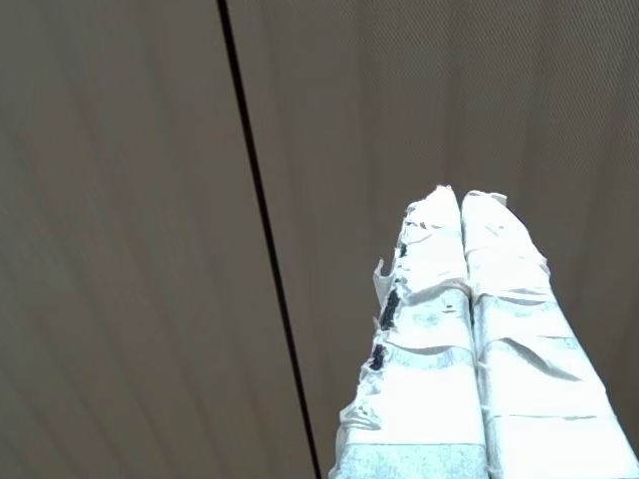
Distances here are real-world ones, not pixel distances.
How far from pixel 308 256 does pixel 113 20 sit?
17.0 cm

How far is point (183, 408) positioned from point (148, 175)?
0.742 ft

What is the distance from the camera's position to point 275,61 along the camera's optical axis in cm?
32.8

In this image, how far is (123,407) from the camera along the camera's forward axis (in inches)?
20.97

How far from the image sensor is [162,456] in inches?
22.92

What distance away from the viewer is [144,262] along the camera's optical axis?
1.393 feet

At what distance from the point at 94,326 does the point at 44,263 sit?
6.1 centimetres

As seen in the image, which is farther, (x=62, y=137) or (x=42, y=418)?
(x=42, y=418)

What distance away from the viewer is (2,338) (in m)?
0.487

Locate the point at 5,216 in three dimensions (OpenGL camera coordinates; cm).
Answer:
(-18.1, 1.3, -40.8)

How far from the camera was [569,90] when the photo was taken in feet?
1.067

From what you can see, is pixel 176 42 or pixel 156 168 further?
pixel 156 168

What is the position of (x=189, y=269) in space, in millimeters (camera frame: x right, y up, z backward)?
(-80, -19, -426)

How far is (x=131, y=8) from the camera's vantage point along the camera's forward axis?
31.7 cm

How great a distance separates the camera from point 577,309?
0.431 metres

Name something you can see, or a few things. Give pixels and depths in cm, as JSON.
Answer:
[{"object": "ribbed cupboard door", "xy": [565, 86], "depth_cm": 32.5}]

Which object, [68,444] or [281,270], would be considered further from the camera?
[68,444]

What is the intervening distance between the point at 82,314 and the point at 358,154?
0.228m
